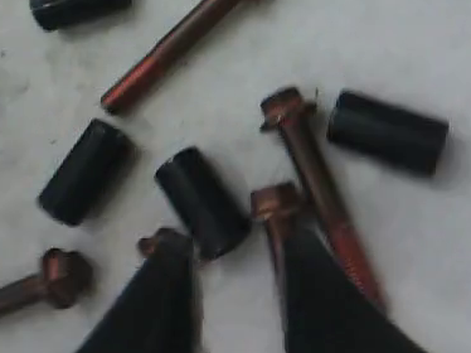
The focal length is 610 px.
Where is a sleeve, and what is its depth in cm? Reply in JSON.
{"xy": [200, 199], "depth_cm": 20.2}
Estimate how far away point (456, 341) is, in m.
0.18
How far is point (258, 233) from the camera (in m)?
0.21
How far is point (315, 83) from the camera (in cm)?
21.0
